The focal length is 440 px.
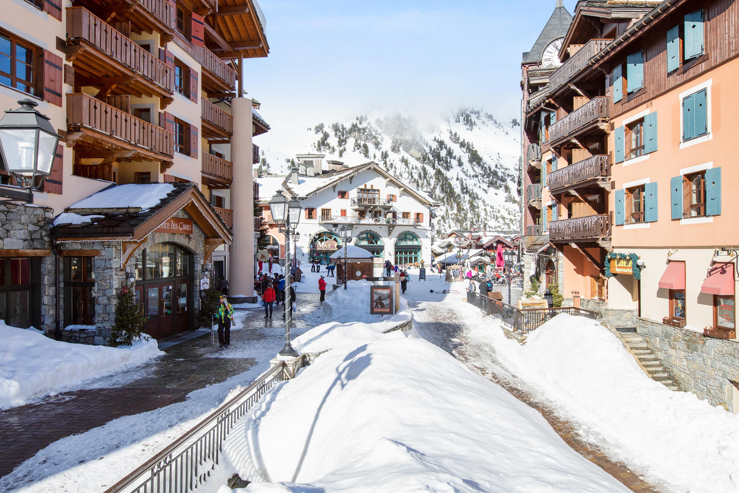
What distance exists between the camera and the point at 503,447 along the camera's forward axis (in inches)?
231

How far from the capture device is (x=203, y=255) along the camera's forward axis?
56.4 feet

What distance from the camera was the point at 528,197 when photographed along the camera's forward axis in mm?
32625

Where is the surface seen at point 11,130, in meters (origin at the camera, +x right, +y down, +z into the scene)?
(-3.96, -1.28, 4.89)

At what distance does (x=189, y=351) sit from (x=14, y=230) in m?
5.52

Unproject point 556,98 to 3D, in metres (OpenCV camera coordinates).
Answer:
(10.18, -8.06, 24.03)

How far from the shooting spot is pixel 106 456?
6.74m

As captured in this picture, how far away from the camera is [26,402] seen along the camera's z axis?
880cm

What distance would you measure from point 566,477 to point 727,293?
419 inches

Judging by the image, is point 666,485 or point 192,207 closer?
point 666,485

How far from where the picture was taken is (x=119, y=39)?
1414 centimetres

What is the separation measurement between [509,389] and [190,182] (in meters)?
12.5

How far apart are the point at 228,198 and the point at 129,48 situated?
13229 millimetres

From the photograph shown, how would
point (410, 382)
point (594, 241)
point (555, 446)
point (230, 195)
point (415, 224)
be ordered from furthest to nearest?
point (415, 224), point (230, 195), point (594, 241), point (410, 382), point (555, 446)

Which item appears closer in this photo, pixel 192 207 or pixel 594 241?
pixel 192 207

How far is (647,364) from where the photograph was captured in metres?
15.2

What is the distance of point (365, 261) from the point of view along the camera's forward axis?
3466 cm

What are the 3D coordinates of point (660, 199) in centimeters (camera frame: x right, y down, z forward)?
(1039, -168, 1580)

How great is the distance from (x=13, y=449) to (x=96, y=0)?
45.3 feet

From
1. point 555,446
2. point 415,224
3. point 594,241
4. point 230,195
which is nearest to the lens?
point 555,446

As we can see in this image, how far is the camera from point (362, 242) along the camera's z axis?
55094 millimetres

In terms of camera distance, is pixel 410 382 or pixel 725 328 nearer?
pixel 410 382

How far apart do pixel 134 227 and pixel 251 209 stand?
12875 millimetres
